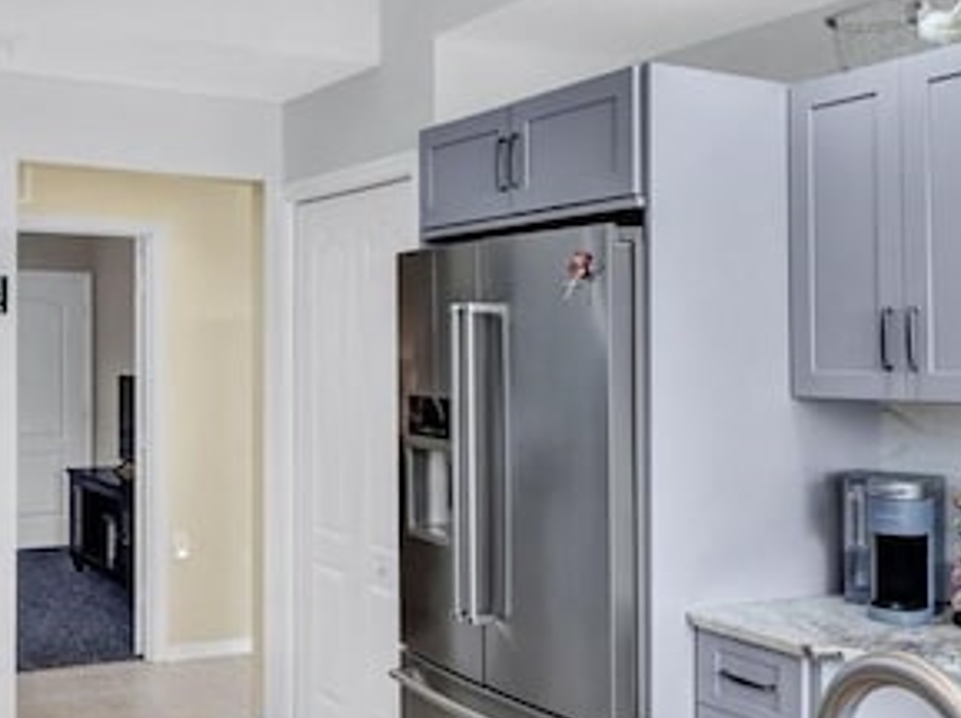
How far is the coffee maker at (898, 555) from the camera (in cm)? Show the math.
Opposite edges: (891, 472), (891, 616)
True size ≈ 34.3 cm
Size in pixels = 616 − 472 = 144 px
Focal length ≈ 1180 px
Distance = focal length × true size / size in pixels = 1180 × 34.3 / 144 = 281.1 cm
